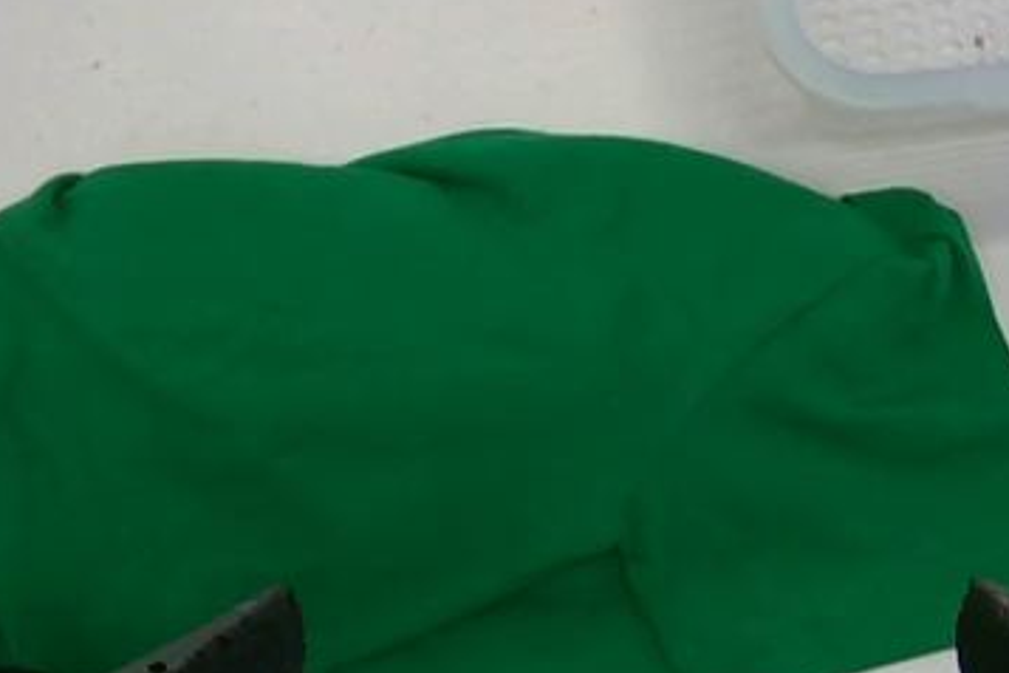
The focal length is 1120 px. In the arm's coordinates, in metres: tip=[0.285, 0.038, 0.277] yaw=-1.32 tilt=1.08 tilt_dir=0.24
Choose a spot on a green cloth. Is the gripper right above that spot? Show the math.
Green cloth: pixel (609, 436)
Going straight down, the gripper lands at: (629, 644)
Error right in the image ≈ -0.007 m
Error up in the image ≈ 0.072 m
Image right, in the arm's axes = (cos(yaw), sin(yaw)) = (cos(-1.32), sin(-1.32)) = (0.248, -0.969)
Image up, in the arm's axes = (-sin(yaw), cos(yaw)) = (0.969, 0.248)
Move = error right · image right + error up · image up = -0.007 · (0.248, -0.969) + 0.072 · (0.969, 0.248) = (0.068, 0.025) m
New position = tip + move = (0.285, 0.038) + (0.068, 0.025) = (0.353, 0.063) m
Length of the move = √(0.068² + 0.025²) = 0.072 m
Lined up (within 0.02 m)? 0.072 ≥ 0.02, so no
